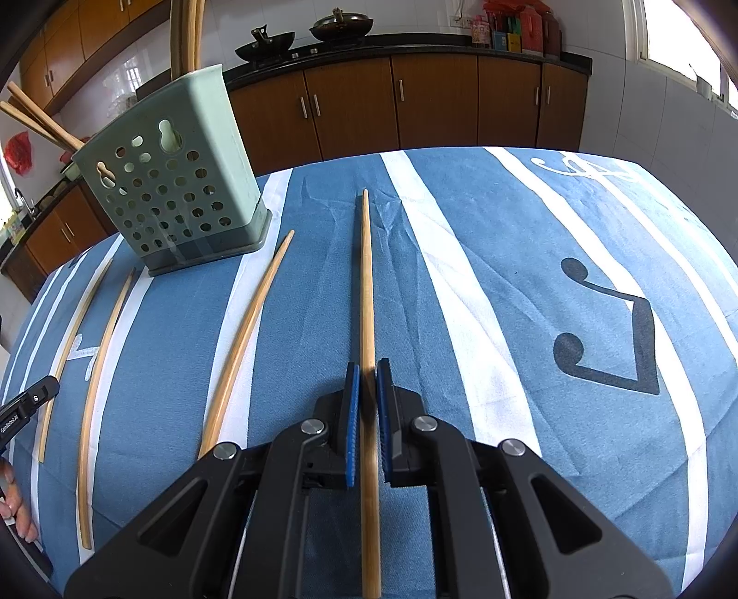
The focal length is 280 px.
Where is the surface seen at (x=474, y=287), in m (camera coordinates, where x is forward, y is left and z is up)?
(0.161, -0.062, 0.007)

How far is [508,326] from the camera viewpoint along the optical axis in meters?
0.140

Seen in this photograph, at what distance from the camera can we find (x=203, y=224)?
186mm

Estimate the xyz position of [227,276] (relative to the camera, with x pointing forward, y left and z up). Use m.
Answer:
(0.195, 0.106, 0.017)

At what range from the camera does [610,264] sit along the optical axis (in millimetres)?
158

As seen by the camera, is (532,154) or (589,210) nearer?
(589,210)

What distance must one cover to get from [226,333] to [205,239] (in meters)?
0.088

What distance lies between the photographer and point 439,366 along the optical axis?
0.131 m

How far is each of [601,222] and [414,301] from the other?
20.7 centimetres

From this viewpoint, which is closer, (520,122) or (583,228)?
(583,228)

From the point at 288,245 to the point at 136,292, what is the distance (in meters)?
0.163

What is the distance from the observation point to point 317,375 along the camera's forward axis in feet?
0.448

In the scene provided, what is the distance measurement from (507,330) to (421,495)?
9.3 centimetres

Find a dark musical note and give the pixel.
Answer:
(645,345)

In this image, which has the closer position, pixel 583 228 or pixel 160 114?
pixel 160 114

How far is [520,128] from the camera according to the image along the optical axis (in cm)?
117.5

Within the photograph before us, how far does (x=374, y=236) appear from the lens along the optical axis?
0.660 feet

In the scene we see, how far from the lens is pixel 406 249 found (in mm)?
189
